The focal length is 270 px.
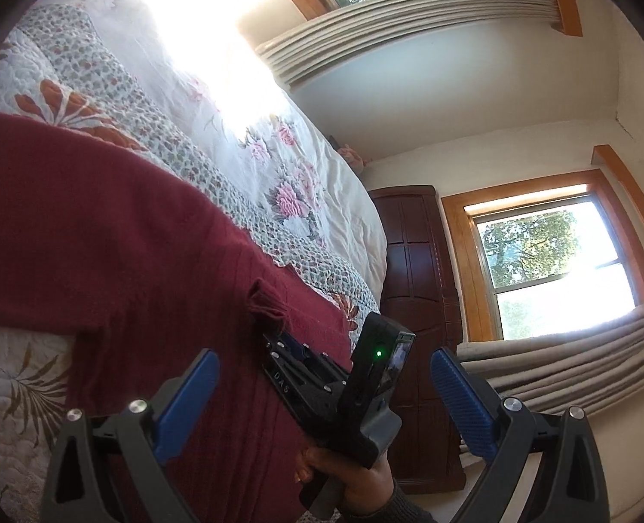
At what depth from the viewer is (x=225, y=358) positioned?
0.241m

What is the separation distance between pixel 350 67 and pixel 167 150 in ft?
5.265

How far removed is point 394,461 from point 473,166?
1922mm

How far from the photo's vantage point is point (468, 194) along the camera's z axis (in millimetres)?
1537

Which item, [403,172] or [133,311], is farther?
[403,172]

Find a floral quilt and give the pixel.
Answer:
(123, 106)

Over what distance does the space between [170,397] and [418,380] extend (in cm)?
124.3

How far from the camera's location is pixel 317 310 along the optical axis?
1.480ft

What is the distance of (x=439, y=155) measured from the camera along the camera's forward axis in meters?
1.826

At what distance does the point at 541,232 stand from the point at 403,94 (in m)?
1.323

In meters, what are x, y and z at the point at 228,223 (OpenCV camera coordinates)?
(-0.118, -0.049, 0.320)

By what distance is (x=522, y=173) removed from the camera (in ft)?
4.517

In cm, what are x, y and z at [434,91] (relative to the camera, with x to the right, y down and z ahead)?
(79.3, -122.1, 147.5)

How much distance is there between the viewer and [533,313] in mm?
1094

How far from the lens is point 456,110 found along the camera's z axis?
5.188 ft

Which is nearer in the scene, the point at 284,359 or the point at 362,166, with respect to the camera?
the point at 284,359

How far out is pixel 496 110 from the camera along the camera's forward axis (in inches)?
58.27

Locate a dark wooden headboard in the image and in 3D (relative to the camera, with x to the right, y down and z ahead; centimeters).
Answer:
(415, 282), at (50.0, 11.2, 135.3)
